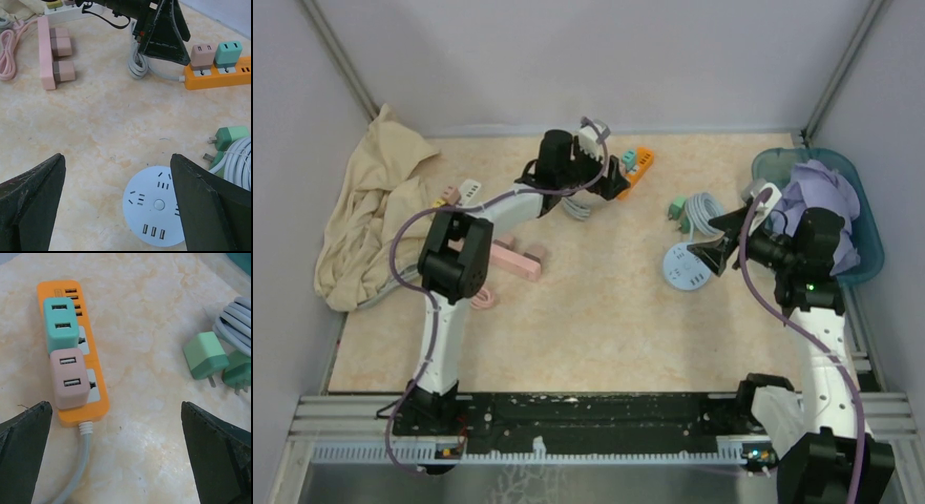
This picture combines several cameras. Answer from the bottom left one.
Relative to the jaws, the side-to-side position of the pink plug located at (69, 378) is 34 mm to the left.
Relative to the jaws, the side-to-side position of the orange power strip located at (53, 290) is 68 mm to the left.
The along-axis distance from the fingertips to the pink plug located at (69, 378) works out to 27 mm.
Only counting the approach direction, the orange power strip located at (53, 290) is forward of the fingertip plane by 149 mm.
